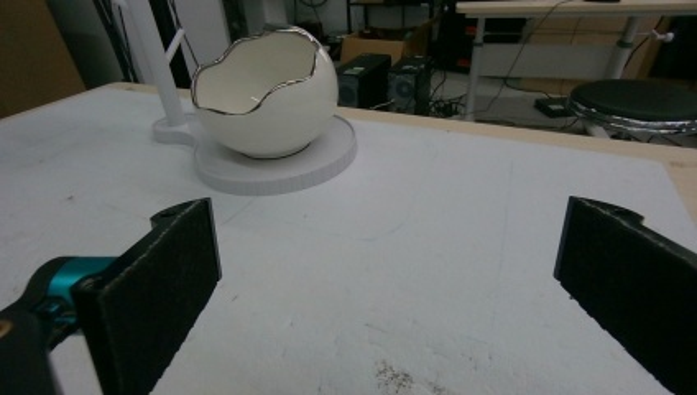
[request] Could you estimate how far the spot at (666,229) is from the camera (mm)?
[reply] Depth: 249 mm.
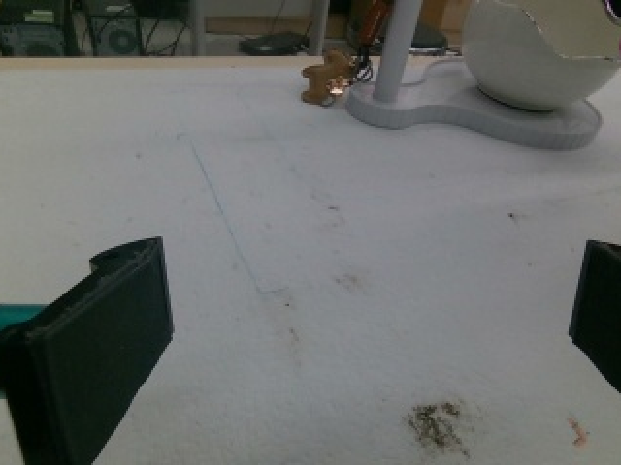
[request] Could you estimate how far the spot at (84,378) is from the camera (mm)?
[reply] Depth: 62 mm.
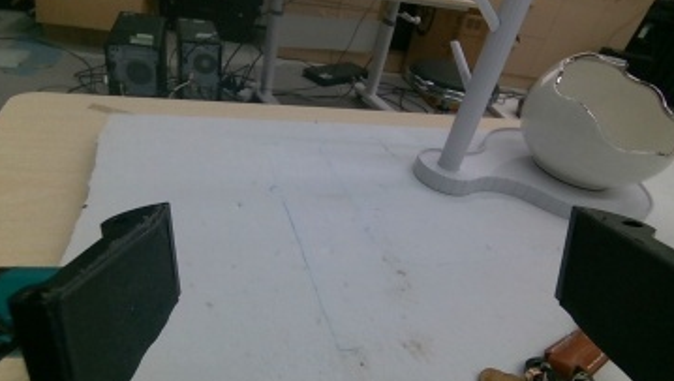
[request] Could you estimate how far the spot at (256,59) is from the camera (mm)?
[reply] Depth: 2300 mm.
